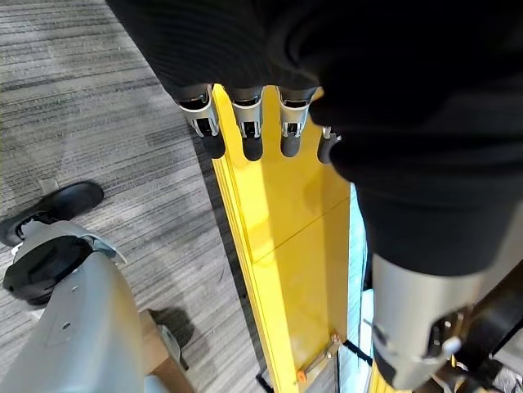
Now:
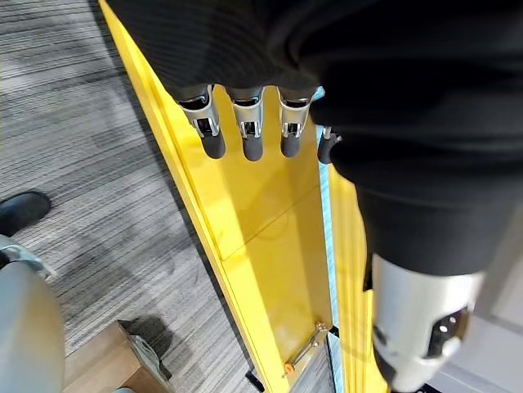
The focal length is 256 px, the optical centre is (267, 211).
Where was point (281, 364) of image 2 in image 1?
[294, 371]
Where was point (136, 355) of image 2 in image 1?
[164, 344]
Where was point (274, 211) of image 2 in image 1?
[304, 220]
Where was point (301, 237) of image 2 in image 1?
[327, 247]
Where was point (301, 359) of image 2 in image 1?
[313, 369]
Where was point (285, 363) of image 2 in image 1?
[298, 371]
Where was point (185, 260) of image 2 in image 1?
[213, 258]
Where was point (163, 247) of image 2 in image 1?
[196, 244]
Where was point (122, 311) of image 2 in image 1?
[152, 301]
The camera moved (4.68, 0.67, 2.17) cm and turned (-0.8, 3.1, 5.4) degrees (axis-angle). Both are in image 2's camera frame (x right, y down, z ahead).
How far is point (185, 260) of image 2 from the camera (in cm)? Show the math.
In image 1: (213, 258)
Lens distortion: small
Corrected for the turn = (213, 258) rotated by (0.8, -3.1, -5.4) degrees = (203, 260)
Disparity in x = 203 - 185 = 18 px
Pixels from centre = 203 - 267 = -64 px
Depth = (focal length × move right - pixels from centre × move ahead) / disparity = (256 × 4.68 - (-64) × 2.17) / 18 = (1198.08 - (-138.88)) / 18 = 1336.96 / 18 = 74.3 cm
